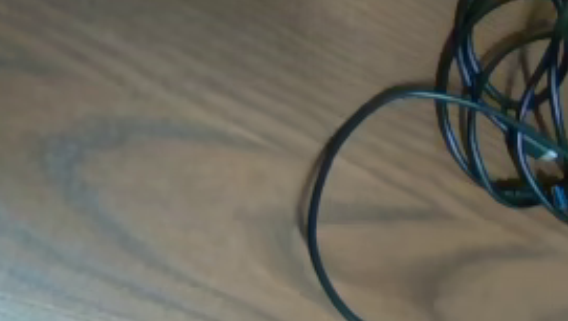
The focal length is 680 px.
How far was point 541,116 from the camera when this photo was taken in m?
0.406

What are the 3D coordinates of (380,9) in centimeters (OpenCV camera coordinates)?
(4.8, -7.6, 35.5)

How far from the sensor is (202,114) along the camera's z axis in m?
0.314

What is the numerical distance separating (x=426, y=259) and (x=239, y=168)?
120 millimetres

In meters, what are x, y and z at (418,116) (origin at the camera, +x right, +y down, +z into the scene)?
(0.070, -0.023, 0.368)

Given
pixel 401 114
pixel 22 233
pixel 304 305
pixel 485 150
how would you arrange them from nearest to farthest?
1. pixel 22 233
2. pixel 304 305
3. pixel 401 114
4. pixel 485 150

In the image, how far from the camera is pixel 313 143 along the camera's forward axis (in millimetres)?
340

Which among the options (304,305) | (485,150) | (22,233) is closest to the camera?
(22,233)

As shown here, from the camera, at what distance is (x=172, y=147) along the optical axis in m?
0.308

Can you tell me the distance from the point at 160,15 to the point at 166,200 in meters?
0.083

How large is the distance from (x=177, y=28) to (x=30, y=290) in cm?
13.2

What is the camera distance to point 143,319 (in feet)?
0.999

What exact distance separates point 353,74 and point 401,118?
3.7 centimetres

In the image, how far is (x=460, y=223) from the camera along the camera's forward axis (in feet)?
1.255

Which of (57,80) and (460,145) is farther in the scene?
(460,145)

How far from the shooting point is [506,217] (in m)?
0.397

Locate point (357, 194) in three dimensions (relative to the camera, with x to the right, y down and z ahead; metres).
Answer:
(0.037, 0.018, 0.353)

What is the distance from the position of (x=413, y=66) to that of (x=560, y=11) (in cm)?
10.5

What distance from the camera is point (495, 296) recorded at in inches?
15.59

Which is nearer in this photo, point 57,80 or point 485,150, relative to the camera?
point 57,80

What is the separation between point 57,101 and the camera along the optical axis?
0.936 feet

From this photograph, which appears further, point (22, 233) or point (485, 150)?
point (485, 150)
